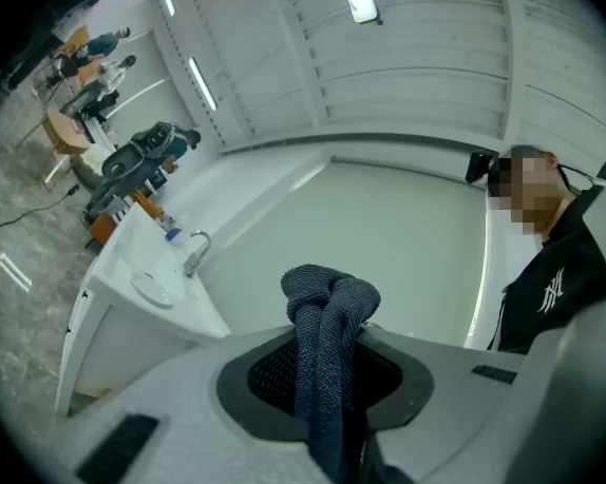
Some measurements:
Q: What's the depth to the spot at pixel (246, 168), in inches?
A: 91.1 in
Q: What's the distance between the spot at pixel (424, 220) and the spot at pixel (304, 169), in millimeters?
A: 1332 mm
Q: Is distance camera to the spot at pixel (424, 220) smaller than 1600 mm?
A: yes
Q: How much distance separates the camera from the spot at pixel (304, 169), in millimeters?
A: 1715 mm
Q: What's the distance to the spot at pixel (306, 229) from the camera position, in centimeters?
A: 119.3 cm
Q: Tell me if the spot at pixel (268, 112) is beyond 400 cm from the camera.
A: no
